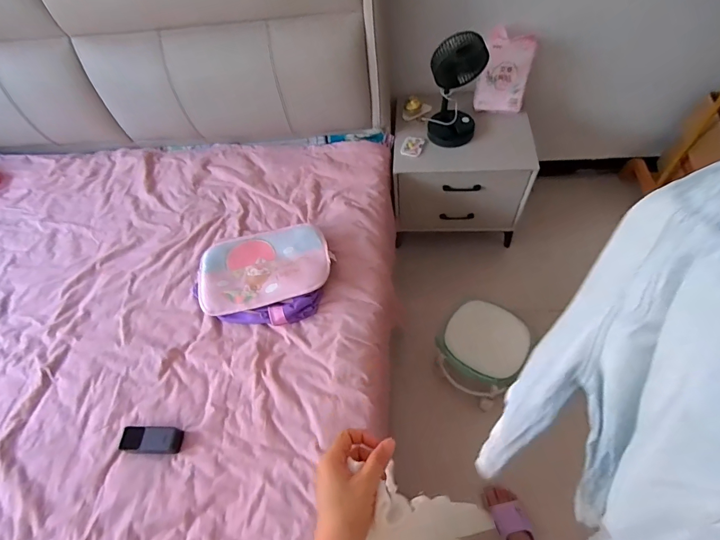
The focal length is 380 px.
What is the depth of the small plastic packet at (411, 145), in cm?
129.5
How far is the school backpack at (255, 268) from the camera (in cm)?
107.0
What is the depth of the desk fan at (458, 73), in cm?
118.4
